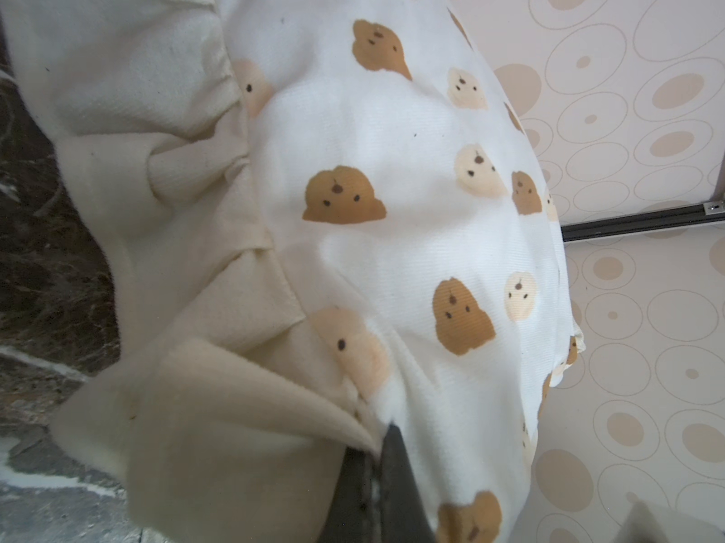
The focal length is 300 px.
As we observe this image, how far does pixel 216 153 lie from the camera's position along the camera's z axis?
0.125 m

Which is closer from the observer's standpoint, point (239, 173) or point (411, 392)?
point (411, 392)

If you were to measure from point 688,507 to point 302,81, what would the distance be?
0.847 meters

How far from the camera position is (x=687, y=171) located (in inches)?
23.37

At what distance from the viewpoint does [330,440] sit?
0.275 ft

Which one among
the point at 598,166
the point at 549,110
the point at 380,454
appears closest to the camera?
the point at 380,454

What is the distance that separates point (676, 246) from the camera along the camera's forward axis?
0.659 m

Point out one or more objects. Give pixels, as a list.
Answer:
- ruffle [205,413]

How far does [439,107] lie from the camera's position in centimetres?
17.6

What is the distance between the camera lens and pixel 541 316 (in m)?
0.182

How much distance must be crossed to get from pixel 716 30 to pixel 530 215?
50.4 centimetres

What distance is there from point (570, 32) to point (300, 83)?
1.651ft

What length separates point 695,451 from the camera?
1.736 ft

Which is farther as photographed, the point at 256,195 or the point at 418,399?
the point at 256,195

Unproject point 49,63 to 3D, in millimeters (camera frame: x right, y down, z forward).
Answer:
(-144, -90, 145)

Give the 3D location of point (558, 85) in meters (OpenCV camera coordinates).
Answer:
(0.331, -0.293, 0.498)

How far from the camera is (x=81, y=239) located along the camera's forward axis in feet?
0.526

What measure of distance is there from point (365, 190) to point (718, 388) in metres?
0.813
